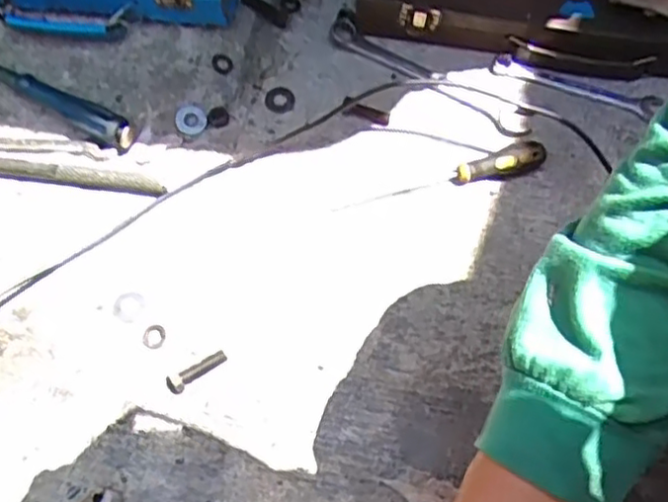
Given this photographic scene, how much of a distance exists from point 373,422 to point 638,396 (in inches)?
11.00

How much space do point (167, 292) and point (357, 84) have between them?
27.5 centimetres

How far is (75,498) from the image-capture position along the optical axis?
1.656 ft

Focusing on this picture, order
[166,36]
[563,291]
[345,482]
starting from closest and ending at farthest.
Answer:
[563,291] < [345,482] < [166,36]

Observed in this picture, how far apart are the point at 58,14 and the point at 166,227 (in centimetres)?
25.2

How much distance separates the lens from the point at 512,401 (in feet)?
0.975

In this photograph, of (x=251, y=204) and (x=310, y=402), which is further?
(x=251, y=204)

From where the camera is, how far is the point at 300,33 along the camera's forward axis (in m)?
0.695

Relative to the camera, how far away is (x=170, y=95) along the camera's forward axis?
0.633 metres

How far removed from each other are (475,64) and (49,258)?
43.9 centimetres

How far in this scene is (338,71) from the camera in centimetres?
67.4

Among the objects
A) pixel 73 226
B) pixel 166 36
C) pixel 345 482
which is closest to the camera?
pixel 345 482

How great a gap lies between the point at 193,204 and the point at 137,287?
88mm

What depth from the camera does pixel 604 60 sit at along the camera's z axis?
2.169 ft

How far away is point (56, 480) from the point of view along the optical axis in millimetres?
510

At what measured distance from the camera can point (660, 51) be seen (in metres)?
0.654

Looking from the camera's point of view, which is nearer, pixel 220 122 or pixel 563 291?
pixel 563 291

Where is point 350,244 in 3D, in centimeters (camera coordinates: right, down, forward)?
(1.4, -0.6, 58.7)

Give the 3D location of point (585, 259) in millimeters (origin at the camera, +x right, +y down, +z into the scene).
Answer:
(105, 3, 284)

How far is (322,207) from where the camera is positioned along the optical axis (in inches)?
23.39

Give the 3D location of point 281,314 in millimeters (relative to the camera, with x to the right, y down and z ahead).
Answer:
(-43, 52, 558)

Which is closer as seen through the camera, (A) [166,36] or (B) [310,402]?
(B) [310,402]

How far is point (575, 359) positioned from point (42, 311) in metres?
0.444
